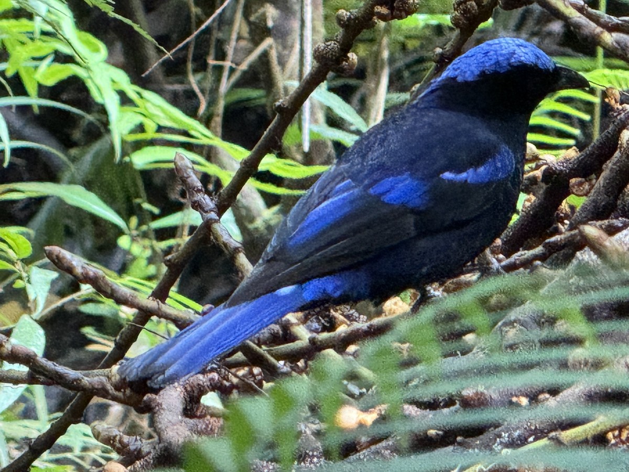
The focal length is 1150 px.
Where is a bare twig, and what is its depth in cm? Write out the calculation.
Pixel: (113, 287)
Endpoints: (44, 248), (188, 324)
Size in pixels = sqrt((188 - 44)^2 + (324 - 248)^2) = 163 px
True size: about 6.1 cm
Depth = focal length * true size / size in pixels = 1150 * 6.1 / 163 = 43.0 cm
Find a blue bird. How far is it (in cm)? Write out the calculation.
Pixel: (389, 204)
Endpoints: (150, 387), (568, 69)
Size in pixels = sqrt((568 - 150)^2 + (387 - 69)^2) = 525 px
True size: about 24.9 cm
Depth = focal length * true size / size in pixels = 1150 * 24.9 / 525 = 54.5 cm
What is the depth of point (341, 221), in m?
0.524
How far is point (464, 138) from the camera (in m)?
0.578
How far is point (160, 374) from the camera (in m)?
0.404
